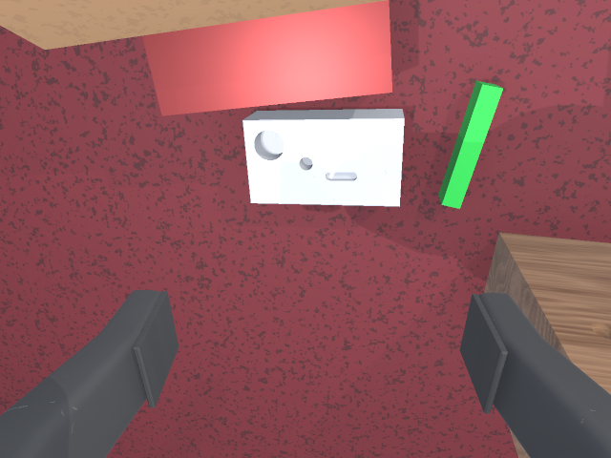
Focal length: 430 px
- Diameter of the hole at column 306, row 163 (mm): 8
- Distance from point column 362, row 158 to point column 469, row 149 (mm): 60
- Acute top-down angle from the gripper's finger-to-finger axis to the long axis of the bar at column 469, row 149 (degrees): 80
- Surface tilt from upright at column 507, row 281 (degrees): 0
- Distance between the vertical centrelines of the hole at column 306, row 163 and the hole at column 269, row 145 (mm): 23
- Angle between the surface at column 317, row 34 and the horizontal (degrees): 0
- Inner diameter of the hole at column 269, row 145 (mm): 17
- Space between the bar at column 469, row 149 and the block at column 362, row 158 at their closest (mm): 25
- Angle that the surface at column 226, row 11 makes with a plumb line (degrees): 26
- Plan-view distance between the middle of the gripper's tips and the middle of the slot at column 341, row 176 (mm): 7
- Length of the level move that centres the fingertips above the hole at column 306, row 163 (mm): 28
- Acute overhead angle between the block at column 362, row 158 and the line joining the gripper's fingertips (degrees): 2
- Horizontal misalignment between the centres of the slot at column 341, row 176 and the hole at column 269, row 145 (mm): 44
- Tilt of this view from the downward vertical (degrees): 27
